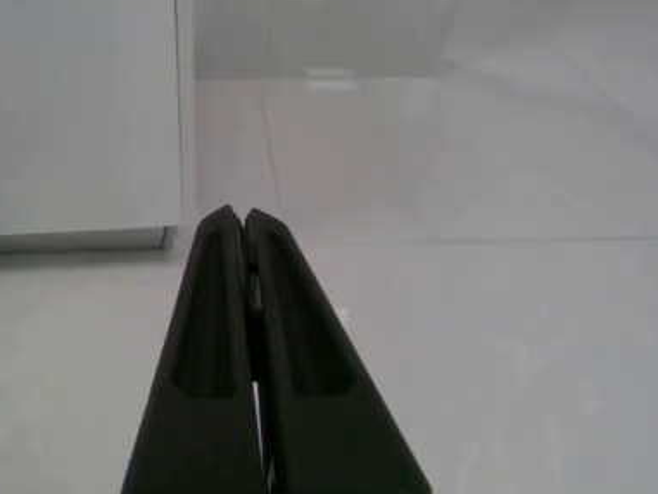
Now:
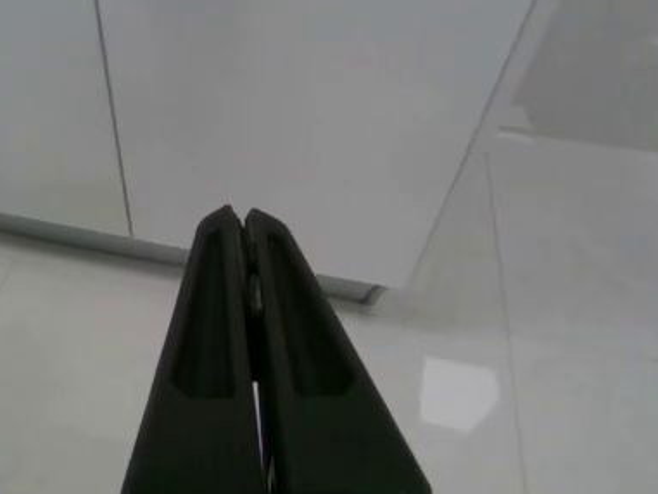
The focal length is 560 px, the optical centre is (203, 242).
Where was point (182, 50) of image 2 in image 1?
out of view
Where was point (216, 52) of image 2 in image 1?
out of view
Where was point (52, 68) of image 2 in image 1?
out of view
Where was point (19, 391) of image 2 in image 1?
out of view
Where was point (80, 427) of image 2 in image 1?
out of view
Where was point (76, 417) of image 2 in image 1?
out of view
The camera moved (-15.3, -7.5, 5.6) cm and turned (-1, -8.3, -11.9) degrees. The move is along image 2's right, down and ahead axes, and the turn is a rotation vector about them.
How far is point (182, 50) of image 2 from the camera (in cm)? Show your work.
Same point in image 1: out of view, so can't triangulate
Depth by eye ≈ 56.0 cm
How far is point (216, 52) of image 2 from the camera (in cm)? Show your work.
Same point in image 1: out of view, so can't triangulate
Depth by eye ≈ 55.2 cm
